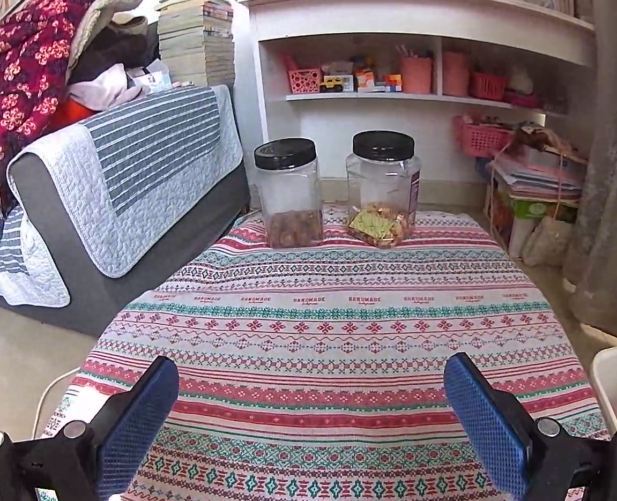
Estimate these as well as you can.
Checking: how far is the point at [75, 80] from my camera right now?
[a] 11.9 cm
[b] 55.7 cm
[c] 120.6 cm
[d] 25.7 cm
[b]

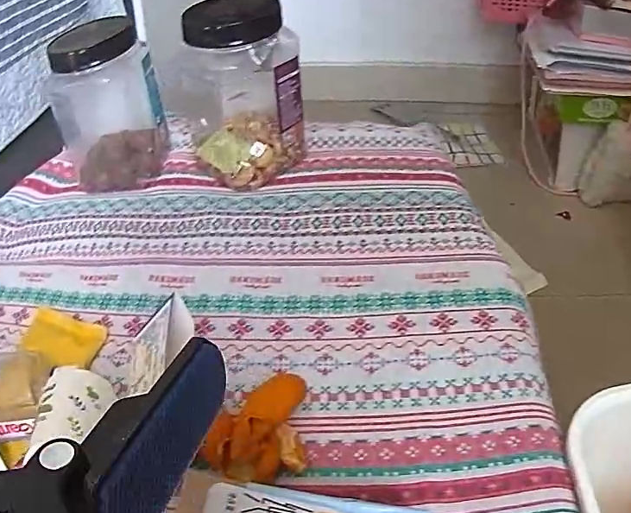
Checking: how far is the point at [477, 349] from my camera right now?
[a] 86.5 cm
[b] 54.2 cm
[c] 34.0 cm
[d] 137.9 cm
[c]

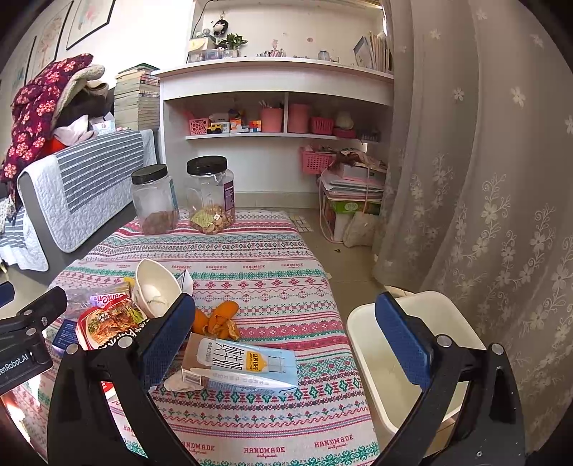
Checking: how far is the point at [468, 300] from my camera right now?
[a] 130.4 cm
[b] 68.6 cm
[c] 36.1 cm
[c]

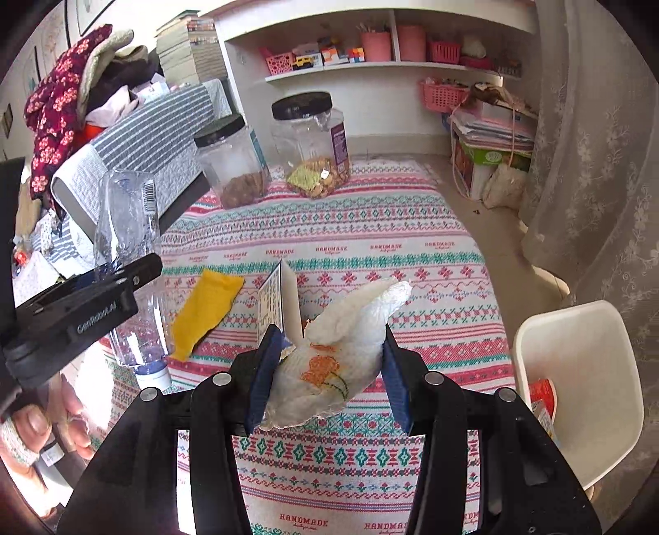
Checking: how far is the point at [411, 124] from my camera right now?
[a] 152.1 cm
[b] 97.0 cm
[b]

